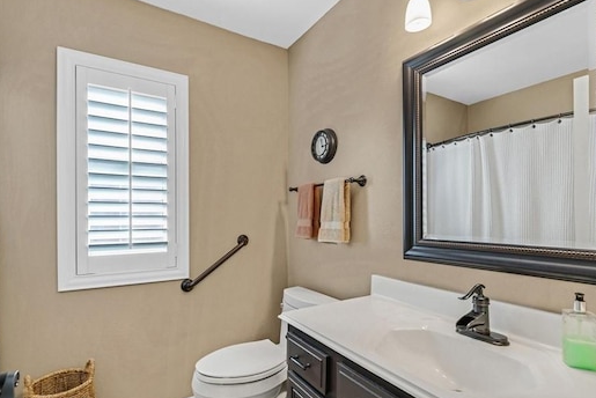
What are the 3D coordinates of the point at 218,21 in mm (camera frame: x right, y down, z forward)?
(-532, -1168, 2176)

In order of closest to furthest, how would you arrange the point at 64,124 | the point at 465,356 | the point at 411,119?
the point at 465,356
the point at 411,119
the point at 64,124

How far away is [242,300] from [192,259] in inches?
18.4

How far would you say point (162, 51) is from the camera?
2038mm

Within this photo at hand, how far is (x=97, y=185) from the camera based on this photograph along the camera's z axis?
1.77 meters

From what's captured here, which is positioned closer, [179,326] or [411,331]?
[411,331]

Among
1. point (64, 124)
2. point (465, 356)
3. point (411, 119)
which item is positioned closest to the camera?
point (465, 356)

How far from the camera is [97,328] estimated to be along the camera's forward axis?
175cm

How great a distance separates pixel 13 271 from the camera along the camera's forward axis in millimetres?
1556

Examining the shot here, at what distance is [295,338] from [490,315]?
27.3 inches

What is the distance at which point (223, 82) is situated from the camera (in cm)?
224

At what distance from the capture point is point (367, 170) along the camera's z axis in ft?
5.61

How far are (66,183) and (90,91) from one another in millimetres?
534

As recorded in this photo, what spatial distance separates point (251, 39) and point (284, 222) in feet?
4.41

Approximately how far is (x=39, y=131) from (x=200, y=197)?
2.96ft

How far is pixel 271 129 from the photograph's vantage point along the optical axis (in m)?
2.40

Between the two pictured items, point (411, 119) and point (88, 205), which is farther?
point (88, 205)

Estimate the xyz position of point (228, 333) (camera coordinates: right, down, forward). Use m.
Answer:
(-0.48, 0.94, 2.14)

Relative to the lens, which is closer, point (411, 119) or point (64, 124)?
point (411, 119)

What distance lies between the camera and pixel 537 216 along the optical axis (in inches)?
40.9

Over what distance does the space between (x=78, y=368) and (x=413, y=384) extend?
71.8 inches

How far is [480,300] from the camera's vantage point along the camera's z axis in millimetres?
1043

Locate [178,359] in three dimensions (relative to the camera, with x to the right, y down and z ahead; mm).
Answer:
(-766, 1030, 1966)
